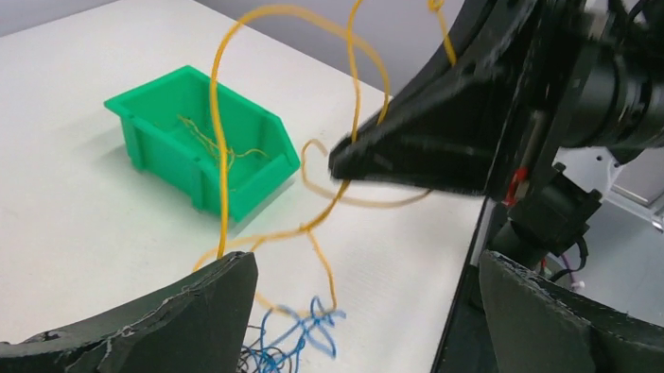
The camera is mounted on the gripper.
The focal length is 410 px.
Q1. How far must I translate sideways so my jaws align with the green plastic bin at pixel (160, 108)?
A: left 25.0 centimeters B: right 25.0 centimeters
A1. A

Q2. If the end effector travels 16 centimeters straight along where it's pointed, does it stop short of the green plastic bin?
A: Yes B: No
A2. A

